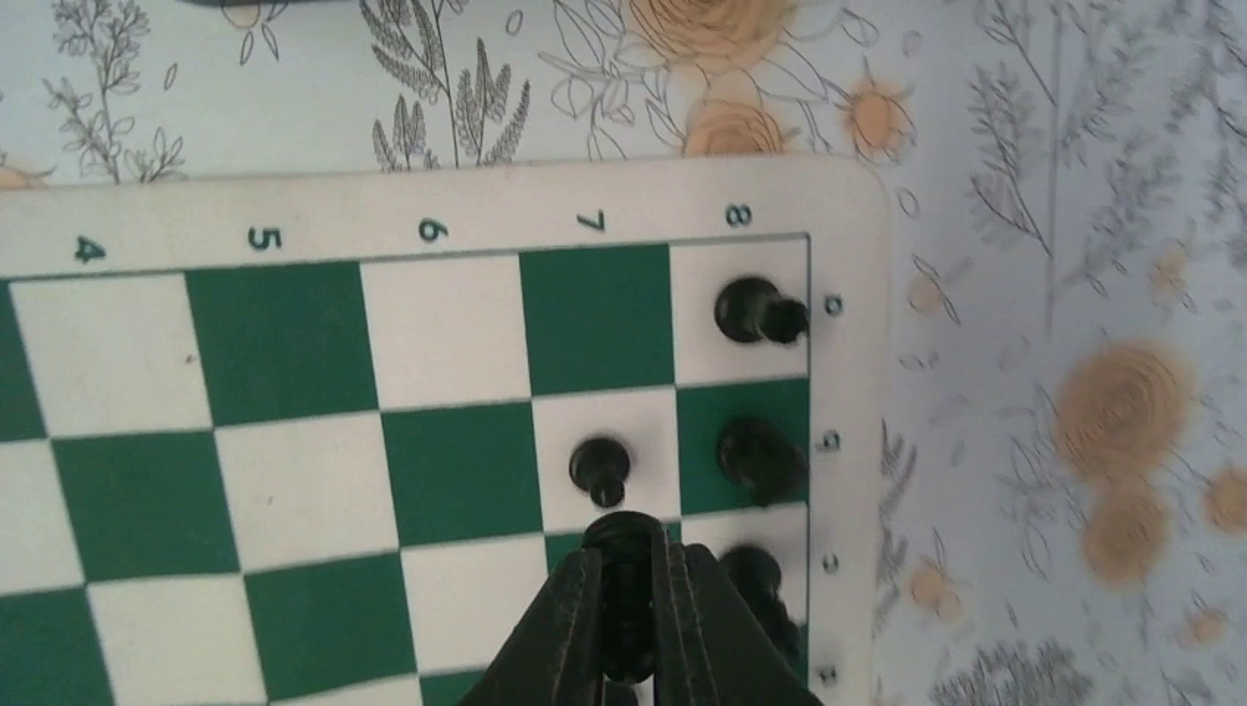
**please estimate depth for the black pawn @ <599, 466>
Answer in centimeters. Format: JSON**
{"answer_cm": 16.2}

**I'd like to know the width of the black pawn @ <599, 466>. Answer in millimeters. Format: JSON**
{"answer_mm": 15}

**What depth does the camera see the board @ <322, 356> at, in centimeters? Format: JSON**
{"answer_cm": 15.0}

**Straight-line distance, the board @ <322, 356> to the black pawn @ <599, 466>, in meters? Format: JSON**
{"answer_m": 0.072}

